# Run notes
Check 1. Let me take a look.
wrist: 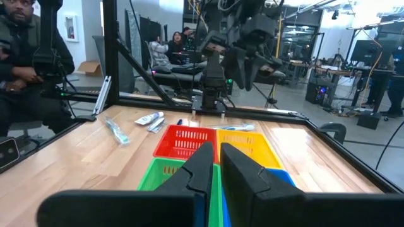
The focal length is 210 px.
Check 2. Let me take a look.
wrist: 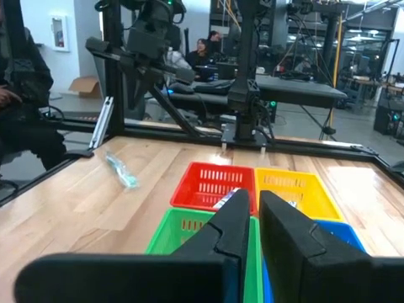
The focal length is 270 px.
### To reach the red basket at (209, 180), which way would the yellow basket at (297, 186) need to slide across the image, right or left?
left

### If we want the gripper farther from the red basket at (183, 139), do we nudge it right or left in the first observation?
right

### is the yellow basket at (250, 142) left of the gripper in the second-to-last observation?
no

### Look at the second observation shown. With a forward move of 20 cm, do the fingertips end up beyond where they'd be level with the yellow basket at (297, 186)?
no

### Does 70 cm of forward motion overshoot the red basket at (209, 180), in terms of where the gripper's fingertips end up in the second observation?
yes

